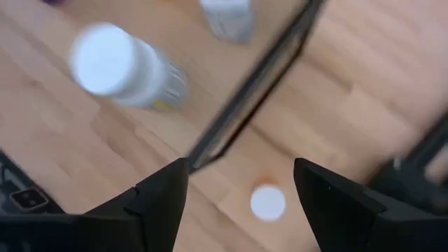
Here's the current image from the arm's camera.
The round white cap at 268,200 vs the white bottle at 122,69, closer to tool tip?
1: the round white cap 2: the white bottle

2: the white bottle

